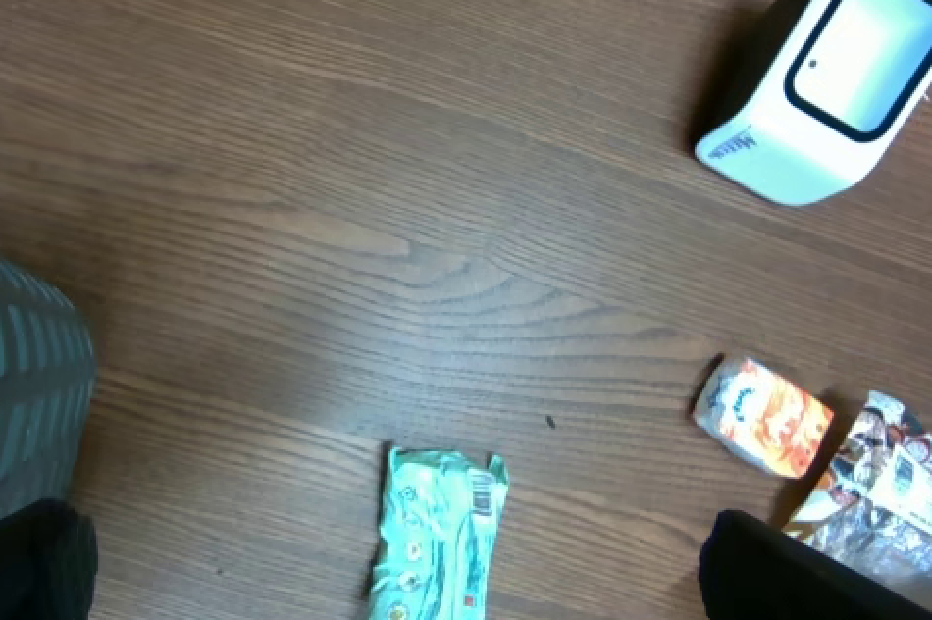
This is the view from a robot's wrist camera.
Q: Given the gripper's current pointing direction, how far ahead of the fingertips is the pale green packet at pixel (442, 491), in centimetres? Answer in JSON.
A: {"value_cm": 21.5}
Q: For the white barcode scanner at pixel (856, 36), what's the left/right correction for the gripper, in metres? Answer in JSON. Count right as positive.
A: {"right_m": 0.264}
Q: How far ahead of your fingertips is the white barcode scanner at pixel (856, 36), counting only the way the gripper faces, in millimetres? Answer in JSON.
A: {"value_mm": 321}
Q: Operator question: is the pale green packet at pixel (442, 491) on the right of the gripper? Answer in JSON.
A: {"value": true}
